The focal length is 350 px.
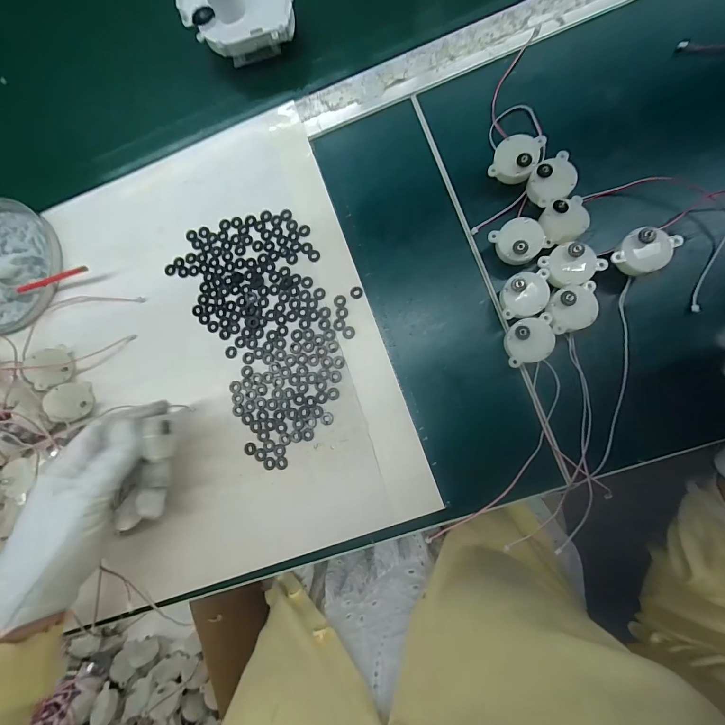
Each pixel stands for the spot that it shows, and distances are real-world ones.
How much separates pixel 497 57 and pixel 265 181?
0.225 meters

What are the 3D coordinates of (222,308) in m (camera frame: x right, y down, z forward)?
(-0.125, -0.048, 0.313)

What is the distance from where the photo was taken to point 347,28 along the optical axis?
79.1cm

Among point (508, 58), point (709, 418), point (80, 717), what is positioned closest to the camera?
point (709, 418)

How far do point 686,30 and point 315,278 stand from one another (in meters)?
0.349

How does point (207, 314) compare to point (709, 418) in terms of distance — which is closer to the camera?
point (709, 418)

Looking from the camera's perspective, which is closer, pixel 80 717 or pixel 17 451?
pixel 17 451

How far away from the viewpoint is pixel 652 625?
0.293 m

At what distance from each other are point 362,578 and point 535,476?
0.163 m

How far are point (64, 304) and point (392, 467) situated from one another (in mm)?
337

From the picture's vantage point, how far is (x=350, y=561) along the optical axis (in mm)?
325

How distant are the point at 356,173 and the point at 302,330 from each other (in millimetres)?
146

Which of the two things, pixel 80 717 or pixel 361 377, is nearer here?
pixel 361 377

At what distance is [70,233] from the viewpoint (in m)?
0.341

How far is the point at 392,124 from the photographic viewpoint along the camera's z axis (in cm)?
31.0

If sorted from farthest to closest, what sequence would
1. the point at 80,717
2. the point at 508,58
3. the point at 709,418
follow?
1. the point at 80,717
2. the point at 508,58
3. the point at 709,418

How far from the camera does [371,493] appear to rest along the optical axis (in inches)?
11.01

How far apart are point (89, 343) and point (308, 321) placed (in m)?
0.213

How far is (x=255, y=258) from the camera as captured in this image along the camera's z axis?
313 mm

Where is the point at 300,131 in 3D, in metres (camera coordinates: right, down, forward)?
(-0.056, -0.209, 0.317)

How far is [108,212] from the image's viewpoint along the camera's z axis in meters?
0.339

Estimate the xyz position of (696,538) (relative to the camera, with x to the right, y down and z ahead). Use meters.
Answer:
(0.244, 0.129, 0.256)

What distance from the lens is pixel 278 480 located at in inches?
11.40
